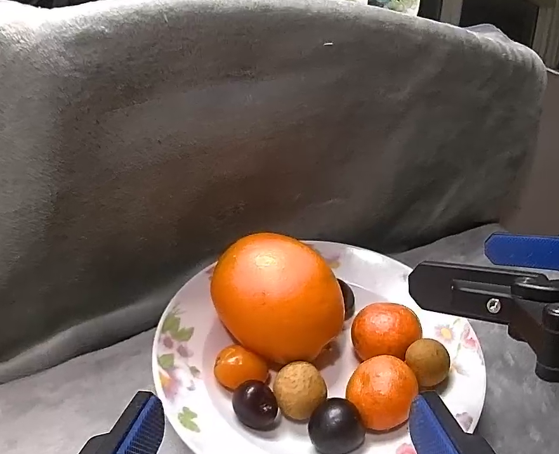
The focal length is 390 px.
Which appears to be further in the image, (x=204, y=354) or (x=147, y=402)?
(x=204, y=354)

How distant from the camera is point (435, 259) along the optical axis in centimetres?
31.4

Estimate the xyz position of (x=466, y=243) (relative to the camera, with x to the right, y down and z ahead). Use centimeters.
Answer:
(17.6, 1.0, 33.8)

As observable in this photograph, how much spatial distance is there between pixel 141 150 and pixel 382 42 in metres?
0.158

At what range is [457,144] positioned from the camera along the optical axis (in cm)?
29.6

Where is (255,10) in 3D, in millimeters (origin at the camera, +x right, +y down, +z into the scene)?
(-13, -115, 182)

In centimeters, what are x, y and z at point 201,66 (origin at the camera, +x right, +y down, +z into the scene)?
(-3.9, -8.2, 18.2)

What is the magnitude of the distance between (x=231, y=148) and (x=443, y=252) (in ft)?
0.706

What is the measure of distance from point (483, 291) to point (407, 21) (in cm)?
19.8

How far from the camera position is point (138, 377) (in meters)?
0.200

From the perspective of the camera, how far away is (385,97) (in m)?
0.243

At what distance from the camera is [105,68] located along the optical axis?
15.6cm

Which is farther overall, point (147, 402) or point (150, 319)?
point (150, 319)

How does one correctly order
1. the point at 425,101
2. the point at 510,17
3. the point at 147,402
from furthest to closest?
the point at 510,17 → the point at 425,101 → the point at 147,402

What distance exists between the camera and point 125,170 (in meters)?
0.183

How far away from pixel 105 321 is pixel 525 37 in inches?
75.25

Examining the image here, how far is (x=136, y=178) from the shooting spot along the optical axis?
188 mm

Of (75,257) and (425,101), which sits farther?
(425,101)

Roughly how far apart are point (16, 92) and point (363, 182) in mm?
223

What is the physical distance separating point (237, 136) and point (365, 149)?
94mm

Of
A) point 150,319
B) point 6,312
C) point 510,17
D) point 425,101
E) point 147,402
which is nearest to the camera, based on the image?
point 147,402

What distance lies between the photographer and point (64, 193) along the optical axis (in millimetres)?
169

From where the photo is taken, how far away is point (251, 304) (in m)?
0.187
